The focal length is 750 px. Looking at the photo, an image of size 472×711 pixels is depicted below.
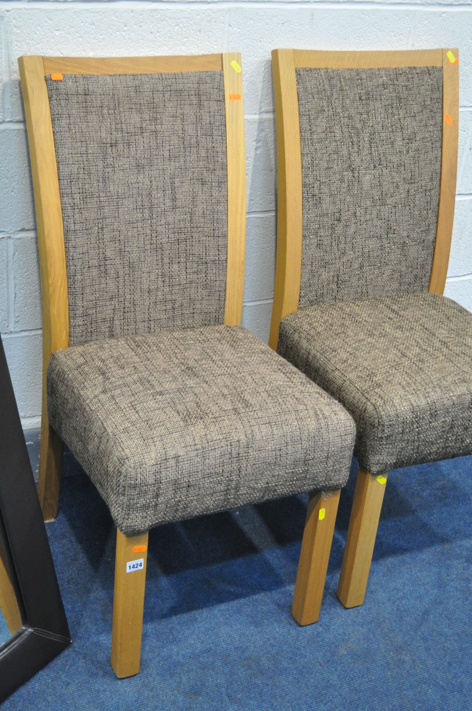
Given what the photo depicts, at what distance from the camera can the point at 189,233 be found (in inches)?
53.9

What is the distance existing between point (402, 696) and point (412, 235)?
0.89 meters

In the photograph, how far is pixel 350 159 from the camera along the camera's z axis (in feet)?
4.81

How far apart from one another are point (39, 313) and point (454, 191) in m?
0.90

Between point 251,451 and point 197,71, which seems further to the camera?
point 197,71

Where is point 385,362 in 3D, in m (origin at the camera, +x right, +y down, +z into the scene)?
(0.27, 0.01, 1.33)

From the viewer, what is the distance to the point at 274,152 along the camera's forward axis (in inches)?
60.9

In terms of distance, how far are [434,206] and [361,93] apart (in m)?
0.29

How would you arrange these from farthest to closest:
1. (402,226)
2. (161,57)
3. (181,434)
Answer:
(402,226)
(161,57)
(181,434)

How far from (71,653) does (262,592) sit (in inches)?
14.3

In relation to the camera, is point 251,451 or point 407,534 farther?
point 407,534

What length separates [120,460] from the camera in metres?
1.06

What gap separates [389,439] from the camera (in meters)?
1.24

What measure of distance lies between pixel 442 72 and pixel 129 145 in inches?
27.2

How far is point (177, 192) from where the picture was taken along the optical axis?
4.40ft

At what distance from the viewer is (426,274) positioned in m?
1.62

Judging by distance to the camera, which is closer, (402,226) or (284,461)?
(284,461)

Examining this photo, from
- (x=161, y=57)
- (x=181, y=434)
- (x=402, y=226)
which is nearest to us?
(x=181, y=434)

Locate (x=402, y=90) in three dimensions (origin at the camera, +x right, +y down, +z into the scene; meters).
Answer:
(0.33, -0.53, 1.49)

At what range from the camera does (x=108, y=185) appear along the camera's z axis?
4.21ft

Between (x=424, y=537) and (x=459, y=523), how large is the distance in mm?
101

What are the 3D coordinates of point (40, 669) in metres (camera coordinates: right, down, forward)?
(-0.32, 0.51, 1.22)

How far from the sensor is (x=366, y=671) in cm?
127
